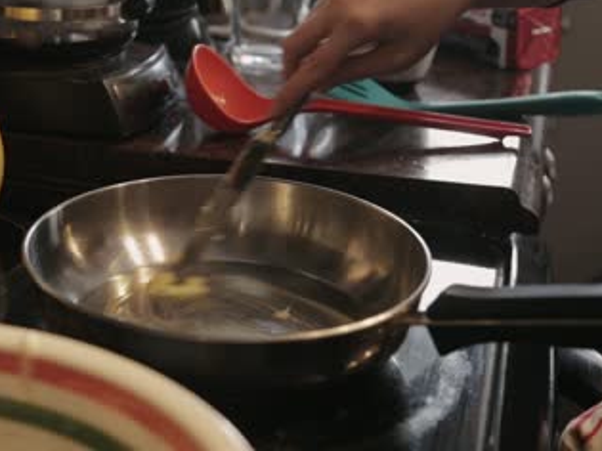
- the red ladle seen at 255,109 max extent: 0.3 m.
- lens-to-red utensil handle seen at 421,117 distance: 1.4 m.
